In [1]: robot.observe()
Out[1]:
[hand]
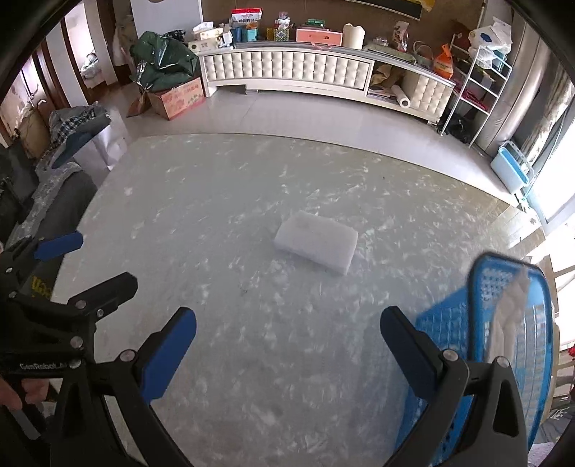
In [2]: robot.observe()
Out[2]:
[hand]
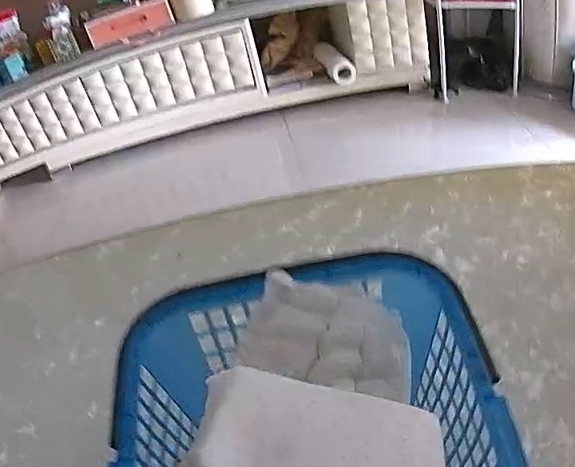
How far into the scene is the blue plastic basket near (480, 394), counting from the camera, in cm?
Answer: Around 16.3cm
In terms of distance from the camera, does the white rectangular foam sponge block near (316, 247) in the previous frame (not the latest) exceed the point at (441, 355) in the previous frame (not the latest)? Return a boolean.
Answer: True
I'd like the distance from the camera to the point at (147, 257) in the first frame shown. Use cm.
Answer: Around 22.9cm
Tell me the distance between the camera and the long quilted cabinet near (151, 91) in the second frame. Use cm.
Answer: Around 142.7cm
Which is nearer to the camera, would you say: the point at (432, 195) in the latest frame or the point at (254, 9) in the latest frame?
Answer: The point at (432, 195) in the latest frame
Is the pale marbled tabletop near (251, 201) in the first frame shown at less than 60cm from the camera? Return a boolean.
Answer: True
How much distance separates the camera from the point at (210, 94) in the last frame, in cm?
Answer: Around 147.7cm
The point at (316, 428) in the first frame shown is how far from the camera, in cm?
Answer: Around 15.3cm
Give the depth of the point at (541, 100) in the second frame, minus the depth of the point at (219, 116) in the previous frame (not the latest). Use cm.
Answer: 45.5cm
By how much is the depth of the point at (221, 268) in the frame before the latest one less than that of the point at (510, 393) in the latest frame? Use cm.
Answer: 5.7cm
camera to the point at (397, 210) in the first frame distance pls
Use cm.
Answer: Around 27.0cm
